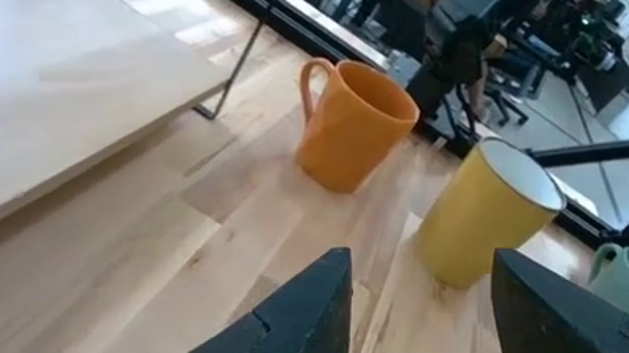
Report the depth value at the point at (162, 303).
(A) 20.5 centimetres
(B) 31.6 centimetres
B

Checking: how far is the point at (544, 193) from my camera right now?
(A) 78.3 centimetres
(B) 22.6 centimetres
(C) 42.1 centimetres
C

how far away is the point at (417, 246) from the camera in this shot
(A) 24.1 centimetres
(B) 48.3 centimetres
B

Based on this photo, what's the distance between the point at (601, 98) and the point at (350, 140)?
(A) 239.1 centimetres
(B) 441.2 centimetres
B

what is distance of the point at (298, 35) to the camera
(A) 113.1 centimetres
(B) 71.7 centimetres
B

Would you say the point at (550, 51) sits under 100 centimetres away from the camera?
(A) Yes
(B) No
B

